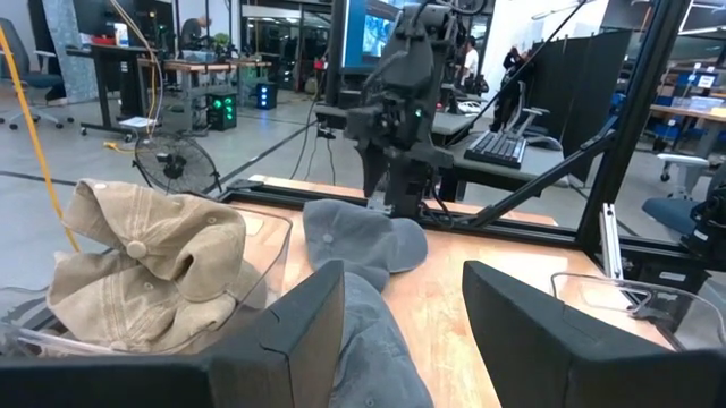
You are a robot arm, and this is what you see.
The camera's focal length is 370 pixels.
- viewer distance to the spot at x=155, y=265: 34 centimeters
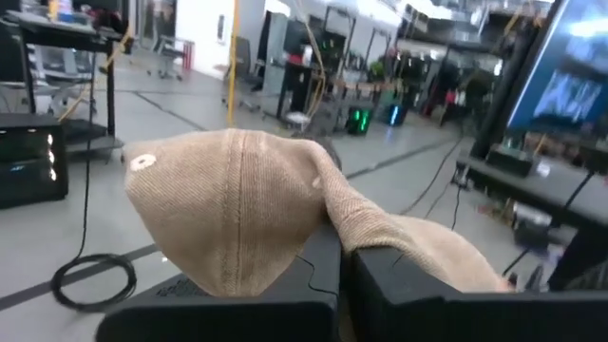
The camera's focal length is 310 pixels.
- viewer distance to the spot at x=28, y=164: 176 centimeters
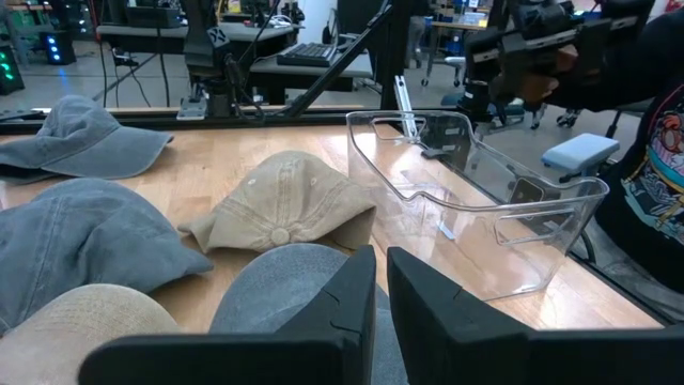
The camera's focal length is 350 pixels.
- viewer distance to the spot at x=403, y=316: 9 centimeters
